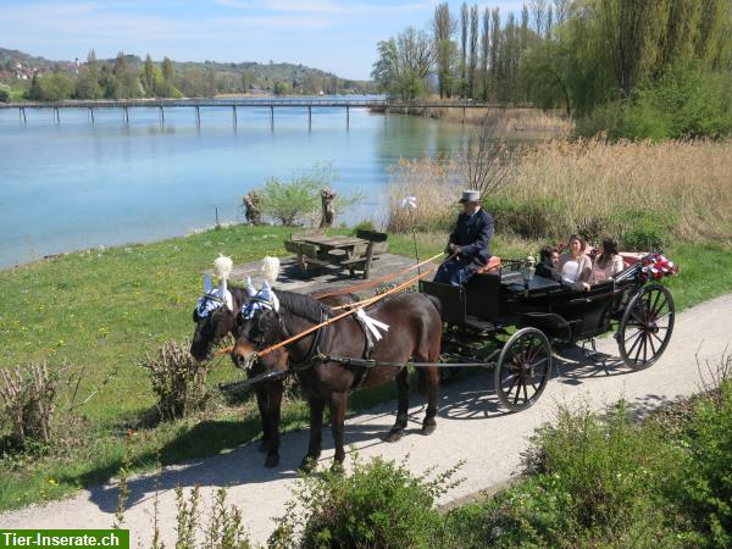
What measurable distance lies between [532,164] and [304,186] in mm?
7173

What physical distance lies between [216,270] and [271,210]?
50.5 feet

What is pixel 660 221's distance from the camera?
47.9ft

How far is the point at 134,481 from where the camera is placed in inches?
228

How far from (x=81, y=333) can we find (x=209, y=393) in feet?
13.0

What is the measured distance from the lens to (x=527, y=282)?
24.4 ft

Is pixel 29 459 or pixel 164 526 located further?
pixel 29 459

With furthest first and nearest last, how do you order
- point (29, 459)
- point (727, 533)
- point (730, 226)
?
point (730, 226)
point (29, 459)
point (727, 533)

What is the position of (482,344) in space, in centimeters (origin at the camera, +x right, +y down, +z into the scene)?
(139, 84, 792)

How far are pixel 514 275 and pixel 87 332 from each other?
655 centimetres

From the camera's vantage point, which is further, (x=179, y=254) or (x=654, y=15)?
(x=654, y=15)

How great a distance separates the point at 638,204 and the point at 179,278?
1054 centimetres

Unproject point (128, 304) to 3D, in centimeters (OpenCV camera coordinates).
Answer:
(-415, 52, 1159)

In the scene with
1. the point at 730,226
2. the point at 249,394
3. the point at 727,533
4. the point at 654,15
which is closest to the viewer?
the point at 727,533

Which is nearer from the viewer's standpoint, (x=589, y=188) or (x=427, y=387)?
(x=427, y=387)

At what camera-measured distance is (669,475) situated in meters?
4.61

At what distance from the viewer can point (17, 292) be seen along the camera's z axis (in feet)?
42.4

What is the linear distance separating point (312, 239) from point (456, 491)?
8.22 m

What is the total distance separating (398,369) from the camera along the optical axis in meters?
6.29

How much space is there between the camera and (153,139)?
57938 mm

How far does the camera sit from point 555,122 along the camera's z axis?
51125 millimetres

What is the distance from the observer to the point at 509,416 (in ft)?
22.8

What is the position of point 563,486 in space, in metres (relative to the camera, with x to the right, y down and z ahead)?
(1.39, 1.50, 4.69)
